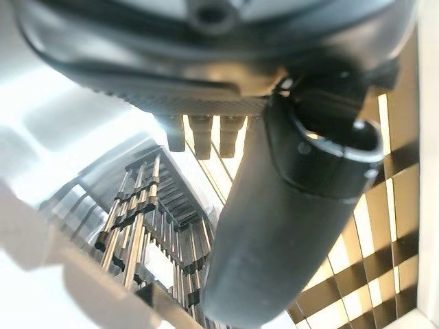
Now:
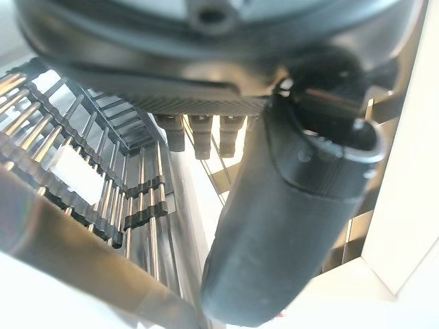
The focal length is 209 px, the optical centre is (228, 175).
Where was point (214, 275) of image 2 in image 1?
on the gripper
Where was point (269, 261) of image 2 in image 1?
moved
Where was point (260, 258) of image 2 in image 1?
moved
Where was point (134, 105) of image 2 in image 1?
on the gripper
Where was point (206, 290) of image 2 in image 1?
on the gripper
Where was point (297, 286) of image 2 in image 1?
on the gripper
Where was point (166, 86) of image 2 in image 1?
on the gripper
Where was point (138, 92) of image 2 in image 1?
on the gripper
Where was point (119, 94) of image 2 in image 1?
on the gripper
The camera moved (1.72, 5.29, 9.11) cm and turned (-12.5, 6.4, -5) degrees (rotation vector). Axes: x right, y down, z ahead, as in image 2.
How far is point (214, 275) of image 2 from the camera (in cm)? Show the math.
Same point in image 1: it moves with the camera, so can't triangulate
Depth by eye ≈ 7.5 cm
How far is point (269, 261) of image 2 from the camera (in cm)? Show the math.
Same point in image 1: it moved, so can't triangulate
Depth by eye ≈ 6.3 cm
